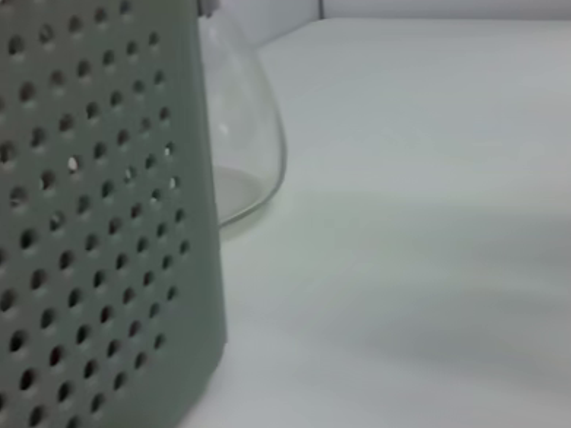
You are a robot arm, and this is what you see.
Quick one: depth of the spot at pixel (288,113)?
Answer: About 0.586 meters
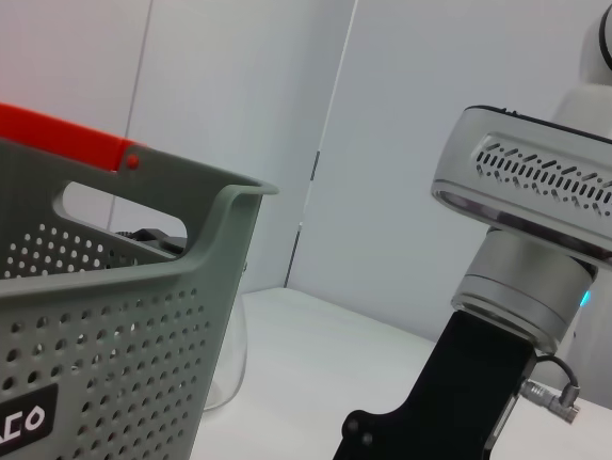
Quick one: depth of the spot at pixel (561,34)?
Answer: About 0.822 meters
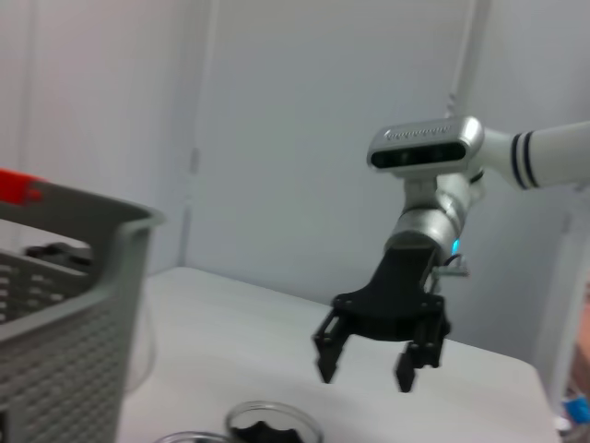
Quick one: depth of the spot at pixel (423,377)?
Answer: About 0.704 meters
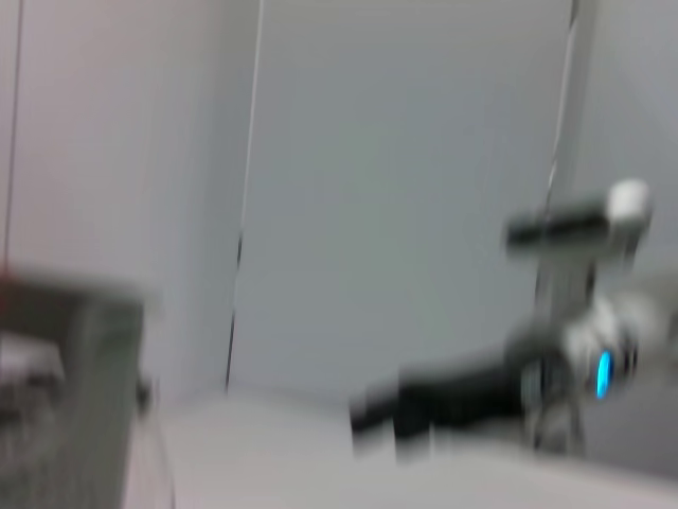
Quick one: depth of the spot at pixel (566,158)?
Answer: About 0.794 meters
